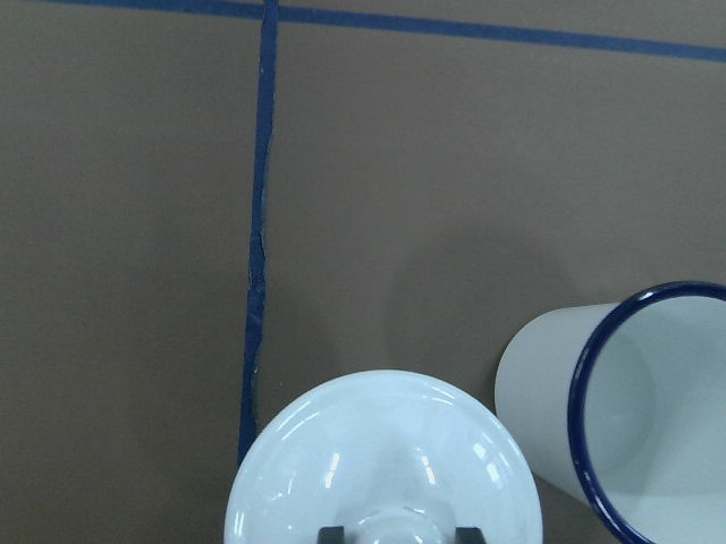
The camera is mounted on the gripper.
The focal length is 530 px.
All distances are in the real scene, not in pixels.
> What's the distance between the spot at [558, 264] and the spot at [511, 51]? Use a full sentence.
Taking depth into account, the spot at [558, 264] and the spot at [511, 51] are 13.2 cm apart.
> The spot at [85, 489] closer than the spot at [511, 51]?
yes
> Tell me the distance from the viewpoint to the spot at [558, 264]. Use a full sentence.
The photo places the spot at [558, 264] at a depth of 30.7 cm.
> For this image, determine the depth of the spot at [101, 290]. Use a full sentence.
Relative to the camera, the spot at [101, 290] sits at a depth of 27.6 cm.
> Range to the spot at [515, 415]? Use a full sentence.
The distance from the camera to the spot at [515, 415] is 26.0 cm.
